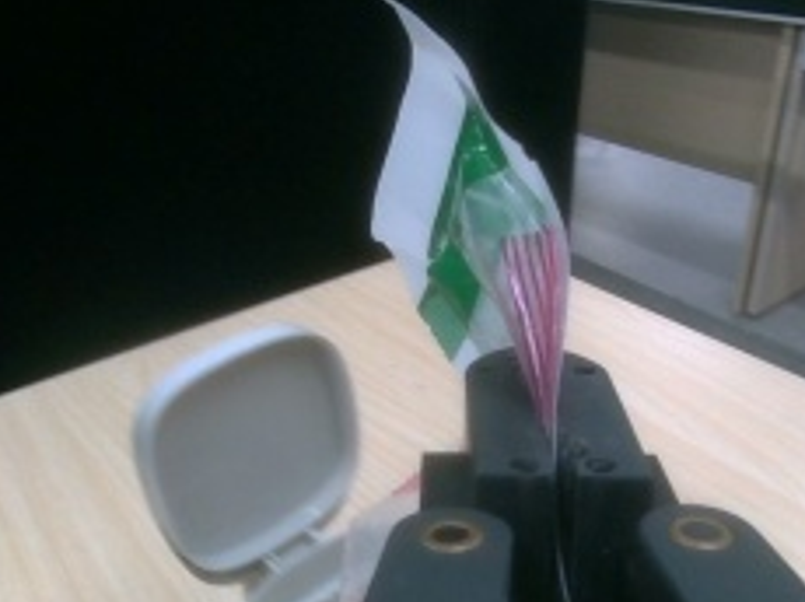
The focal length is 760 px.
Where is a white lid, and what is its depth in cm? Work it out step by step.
Position in the image: (243, 425)
Edges: (149, 496), (353, 394)
Span in the image = √((353 - 149)² + (496 - 394)²) = 228 px
Physical span ≈ 7.5 cm
Depth = focal length × physical span / span in the image = 760 × 7.5 / 228 = 25.0 cm
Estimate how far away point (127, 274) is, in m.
0.930
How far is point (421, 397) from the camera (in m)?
0.521
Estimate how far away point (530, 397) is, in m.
0.097
